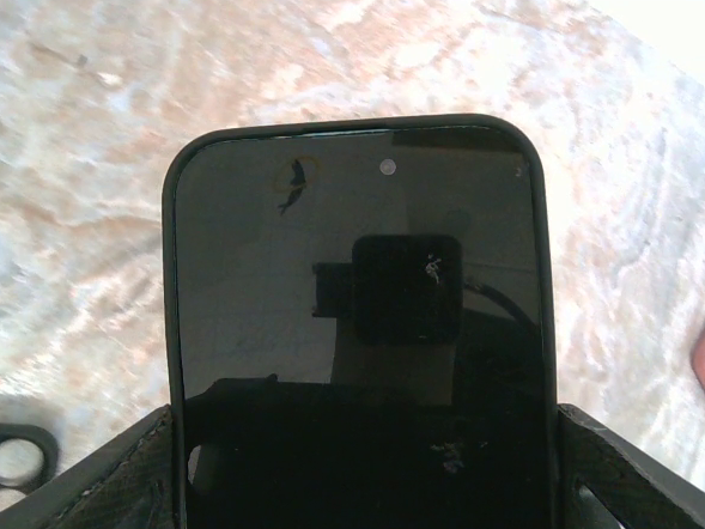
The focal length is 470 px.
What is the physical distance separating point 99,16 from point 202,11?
0.046 meters

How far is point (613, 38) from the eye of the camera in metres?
0.382

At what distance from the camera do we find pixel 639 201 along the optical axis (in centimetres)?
37.6

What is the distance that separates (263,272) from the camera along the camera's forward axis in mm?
88

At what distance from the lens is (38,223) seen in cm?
18.9

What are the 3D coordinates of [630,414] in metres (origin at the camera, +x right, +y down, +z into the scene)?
(0.208, 0.113, 0.344)

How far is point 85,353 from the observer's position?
0.629 feet

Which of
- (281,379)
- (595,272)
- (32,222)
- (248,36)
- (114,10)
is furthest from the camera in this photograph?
(595,272)

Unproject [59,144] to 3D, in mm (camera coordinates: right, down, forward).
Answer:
(-122, -50, 195)

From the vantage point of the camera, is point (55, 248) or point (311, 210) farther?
point (55, 248)

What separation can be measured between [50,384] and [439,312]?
0.172m

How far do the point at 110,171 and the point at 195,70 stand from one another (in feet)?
0.210

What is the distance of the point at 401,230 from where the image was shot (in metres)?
0.088

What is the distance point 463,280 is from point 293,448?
0.044 m

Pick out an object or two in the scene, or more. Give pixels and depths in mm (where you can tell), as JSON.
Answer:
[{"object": "dark-screened phone", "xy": [360, 341], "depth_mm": 87}, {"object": "black phone case", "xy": [360, 123]}]

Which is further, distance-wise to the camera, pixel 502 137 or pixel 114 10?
pixel 114 10

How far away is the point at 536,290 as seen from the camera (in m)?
0.086

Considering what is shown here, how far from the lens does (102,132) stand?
203 mm
